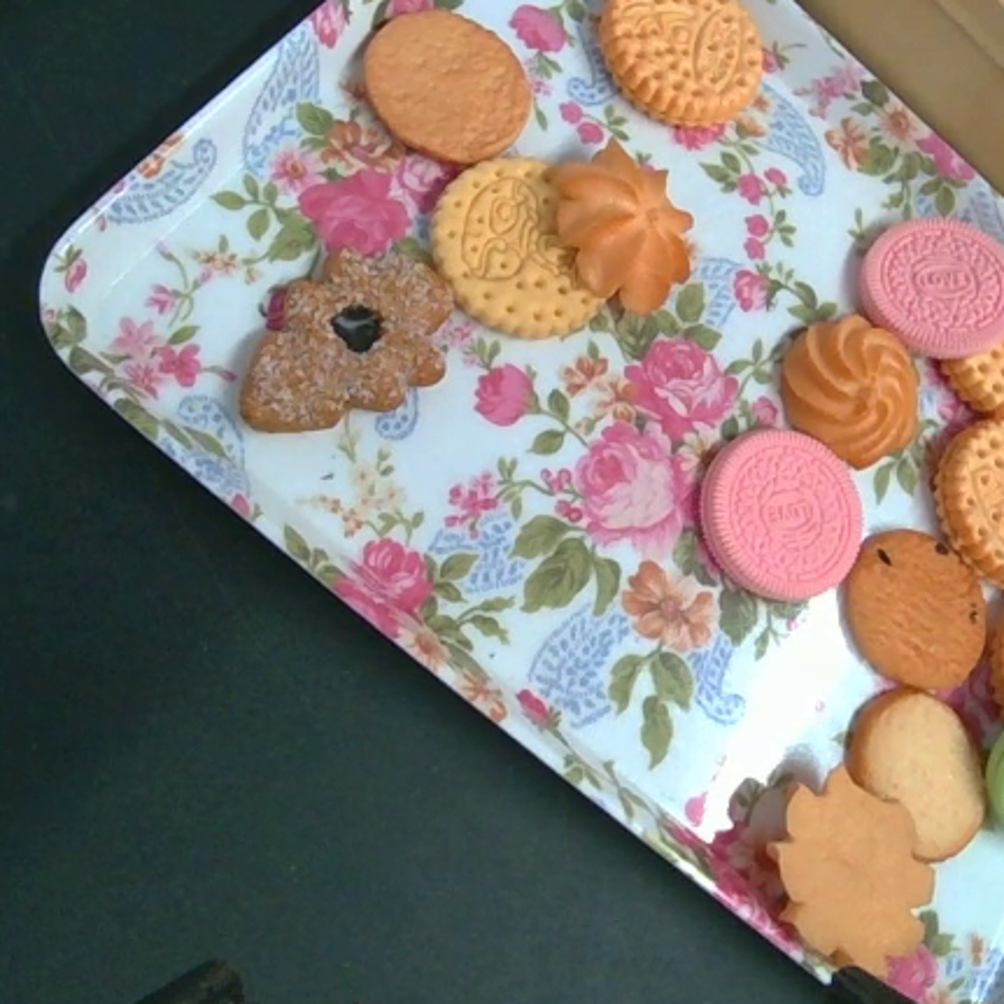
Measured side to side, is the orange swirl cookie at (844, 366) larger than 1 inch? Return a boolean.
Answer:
true
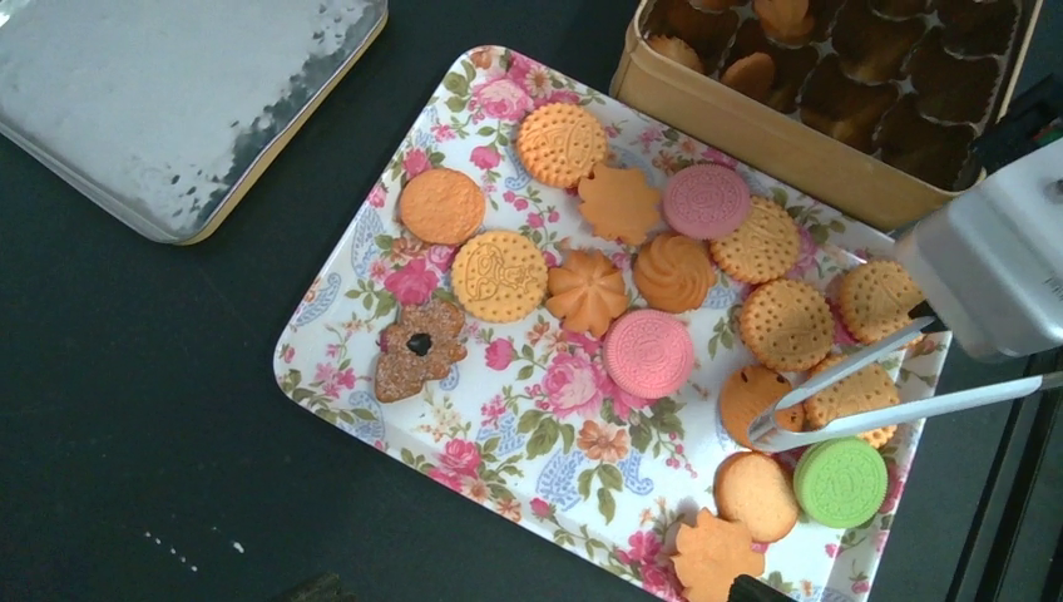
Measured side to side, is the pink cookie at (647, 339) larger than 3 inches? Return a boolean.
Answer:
false
